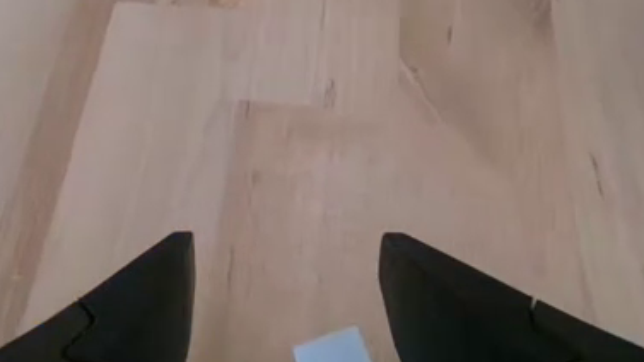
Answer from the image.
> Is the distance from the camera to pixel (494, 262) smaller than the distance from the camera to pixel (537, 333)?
nope
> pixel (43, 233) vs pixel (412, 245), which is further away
pixel (43, 233)
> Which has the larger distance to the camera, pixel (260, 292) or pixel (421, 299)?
pixel (260, 292)
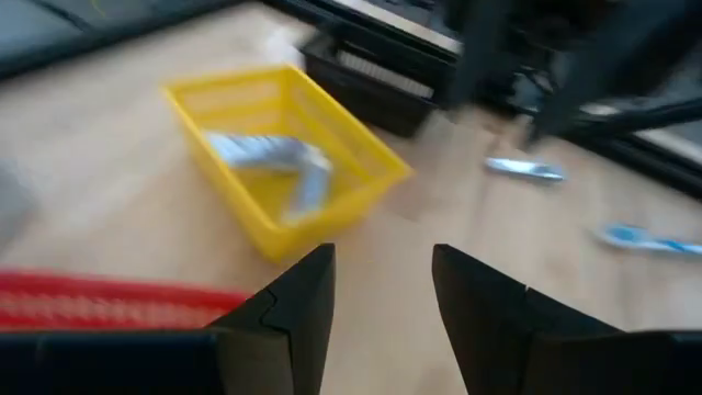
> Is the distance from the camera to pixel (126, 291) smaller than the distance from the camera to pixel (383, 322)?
yep
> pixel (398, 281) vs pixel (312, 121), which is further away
pixel (312, 121)
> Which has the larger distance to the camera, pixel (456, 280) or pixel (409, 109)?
pixel (409, 109)
